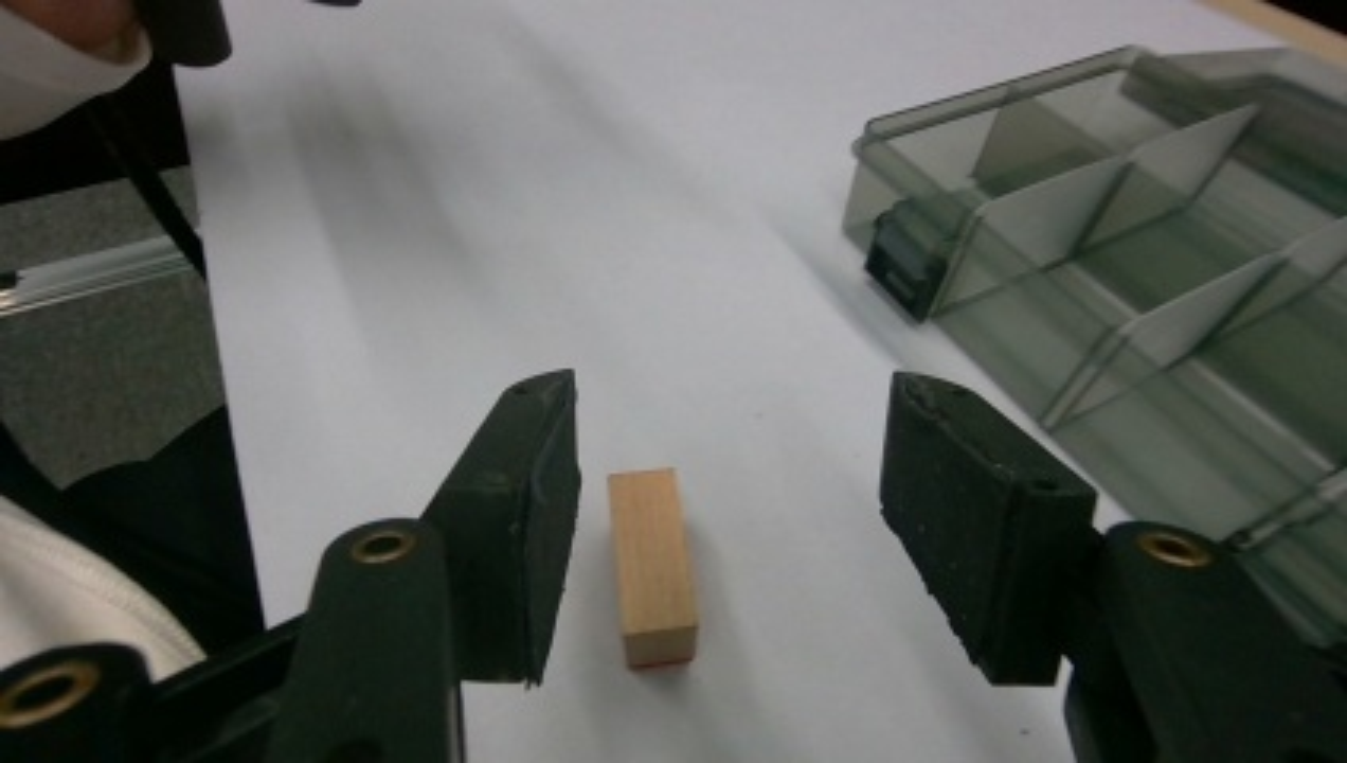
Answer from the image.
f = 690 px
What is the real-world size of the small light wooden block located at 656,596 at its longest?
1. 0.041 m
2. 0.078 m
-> 1
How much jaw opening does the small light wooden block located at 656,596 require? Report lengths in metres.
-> 0.014 m
